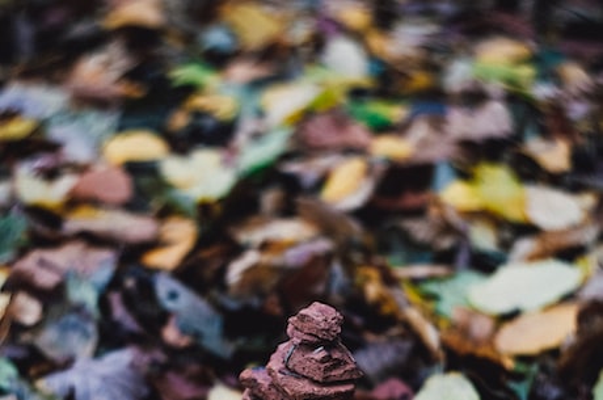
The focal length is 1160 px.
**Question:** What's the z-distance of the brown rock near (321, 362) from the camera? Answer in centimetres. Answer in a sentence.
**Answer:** I'd say 58 centimetres.

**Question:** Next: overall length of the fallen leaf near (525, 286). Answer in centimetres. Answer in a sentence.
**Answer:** It's 8 centimetres long.

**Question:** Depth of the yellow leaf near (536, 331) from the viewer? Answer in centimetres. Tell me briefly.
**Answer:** Somewhere near 76 centimetres.

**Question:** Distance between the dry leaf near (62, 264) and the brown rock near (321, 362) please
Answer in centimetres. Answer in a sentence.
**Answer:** It comes to 27 centimetres.

